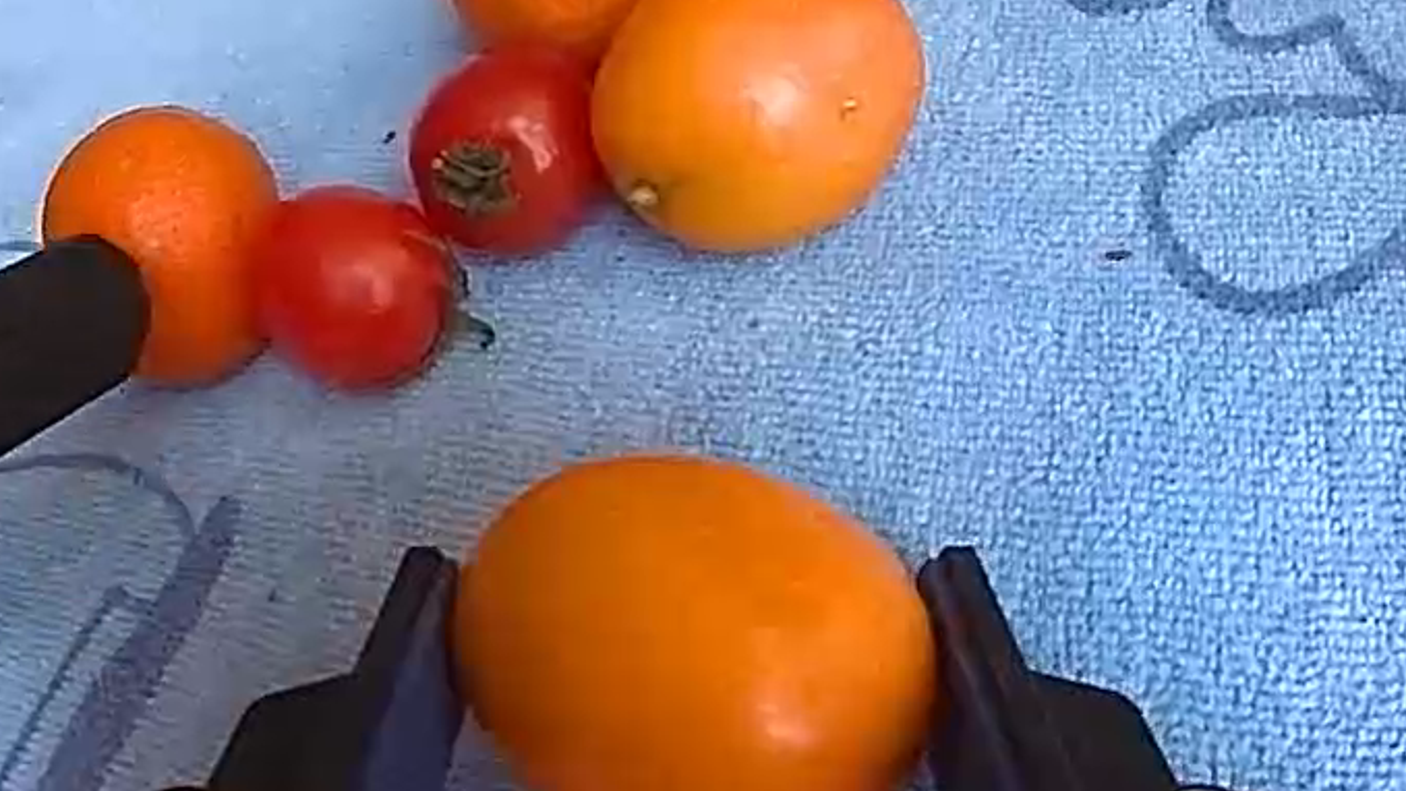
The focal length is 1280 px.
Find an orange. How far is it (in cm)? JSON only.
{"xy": [698, 661], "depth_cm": 9.8}
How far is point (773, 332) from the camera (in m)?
0.155
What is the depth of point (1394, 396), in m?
0.123
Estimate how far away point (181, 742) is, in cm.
13.9
